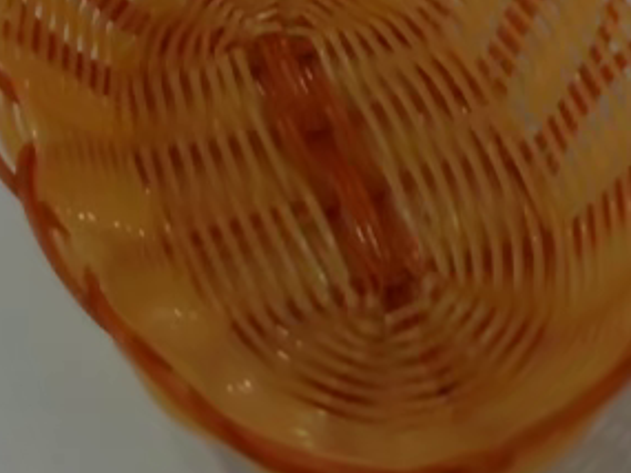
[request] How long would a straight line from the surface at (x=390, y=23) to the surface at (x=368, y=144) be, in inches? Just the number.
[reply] 1.5
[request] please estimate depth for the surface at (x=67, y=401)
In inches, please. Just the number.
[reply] 11.2
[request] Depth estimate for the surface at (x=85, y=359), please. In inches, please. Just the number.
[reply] 11.5
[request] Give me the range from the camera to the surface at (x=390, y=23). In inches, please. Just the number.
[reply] 13.1
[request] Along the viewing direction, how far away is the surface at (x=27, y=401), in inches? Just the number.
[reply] 11.2
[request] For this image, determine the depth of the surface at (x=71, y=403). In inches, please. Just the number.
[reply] 11.2
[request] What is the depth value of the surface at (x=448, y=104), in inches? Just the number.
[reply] 12.4
